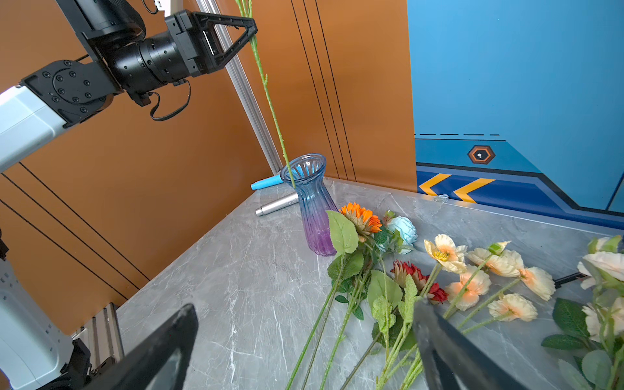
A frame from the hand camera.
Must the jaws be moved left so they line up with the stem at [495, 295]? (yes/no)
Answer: No
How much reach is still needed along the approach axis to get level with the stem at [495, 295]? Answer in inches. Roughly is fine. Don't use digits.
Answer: Seven inches
